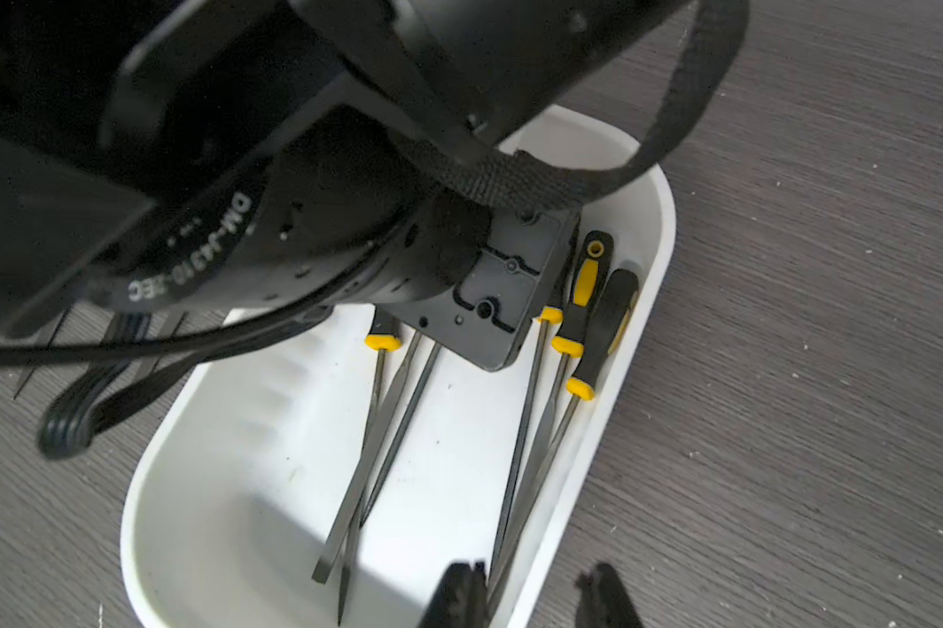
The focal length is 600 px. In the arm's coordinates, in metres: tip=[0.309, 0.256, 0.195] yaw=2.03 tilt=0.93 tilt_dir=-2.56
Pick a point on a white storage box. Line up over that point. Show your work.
White storage box: at (244, 473)
Spot straight below the gripper: (611, 574)
Offset right in the image ~ -0.167 m
Offset up in the image ~ 0.038 m
Image right, in the arm's axes = (cos(yaw), sin(yaw)) = (cos(2.03), sin(2.03)) = (-0.443, 0.896)
Image up, in the arm's axes = (-sin(yaw), cos(yaw)) = (-0.896, -0.443)
Move = offset right * image right + offset up * image up = -0.167 * (-0.443, 0.896) + 0.038 * (-0.896, -0.443) = (0.040, -0.166) m
Goal = tip + move = (0.309, 0.256) + (0.040, -0.166) = (0.349, 0.090) m
Length of the move = sqrt(0.040**2 + (-0.166)**2) = 0.171 m
Lined up before the move (within 0.02 m)? 0.171 >= 0.02, so no
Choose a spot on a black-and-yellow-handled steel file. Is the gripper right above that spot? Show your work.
Black-and-yellow-handled steel file: at (598, 244)
Spot straight below the gripper: (611, 574)
Offset right in the image ~ 0.001 m
Offset up in the image ~ 0.137 m
Image right, in the arm's axes = (cos(yaw), sin(yaw)) = (cos(2.03), sin(2.03)) = (-0.443, 0.896)
Image up, in the arm's axes = (-sin(yaw), cos(yaw)) = (-0.896, -0.443)
Move = offset right * image right + offset up * image up = 0.001 * (-0.443, 0.896) + 0.137 * (-0.896, -0.443) = (-0.123, -0.060) m
Goal = tip + move = (0.309, 0.256) + (-0.123, -0.060) = (0.186, 0.196) m
Length of the move = sqrt((-0.123)**2 + (-0.060)**2) = 0.137 m
Lined up (within 0.02 m)? 0.137 >= 0.02, so no
